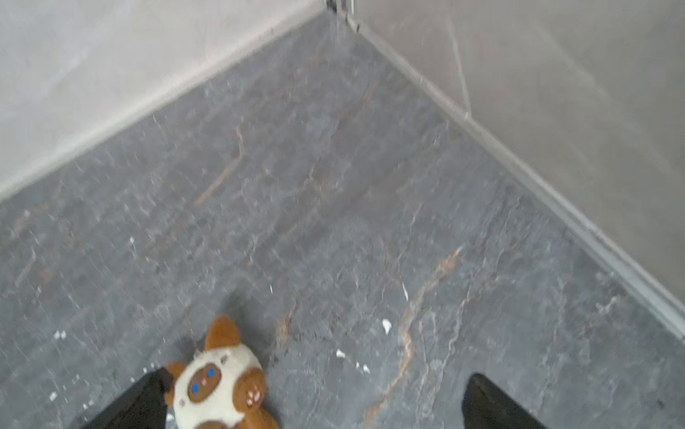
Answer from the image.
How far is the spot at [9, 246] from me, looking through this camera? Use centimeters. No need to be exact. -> 34 cm
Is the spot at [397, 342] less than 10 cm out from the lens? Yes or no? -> No
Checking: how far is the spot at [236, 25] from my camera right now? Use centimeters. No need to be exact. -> 43 cm
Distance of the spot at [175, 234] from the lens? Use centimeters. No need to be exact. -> 33 cm
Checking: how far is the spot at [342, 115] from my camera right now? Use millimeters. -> 380 mm
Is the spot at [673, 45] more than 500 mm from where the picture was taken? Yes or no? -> No
